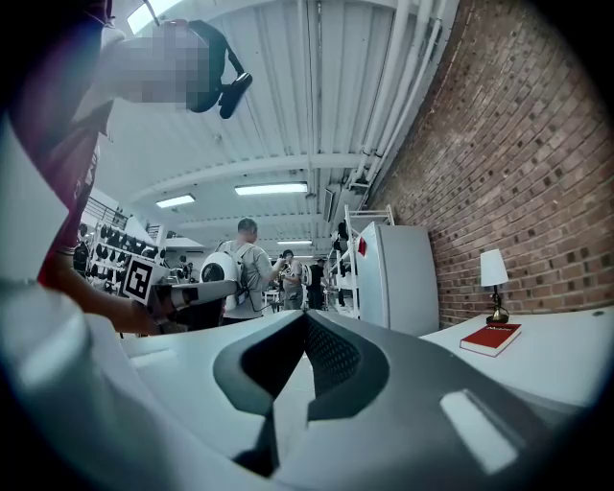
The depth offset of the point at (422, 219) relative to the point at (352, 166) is -0.76 m.
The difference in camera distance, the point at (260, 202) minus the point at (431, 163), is 2.26 m.
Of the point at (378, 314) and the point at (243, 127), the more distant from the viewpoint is the point at (243, 127).
